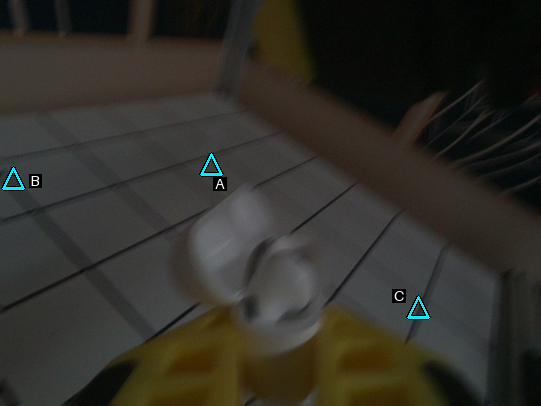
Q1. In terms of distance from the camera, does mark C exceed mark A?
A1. nope

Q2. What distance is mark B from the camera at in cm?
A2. 39.0

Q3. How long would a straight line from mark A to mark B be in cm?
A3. 26.7

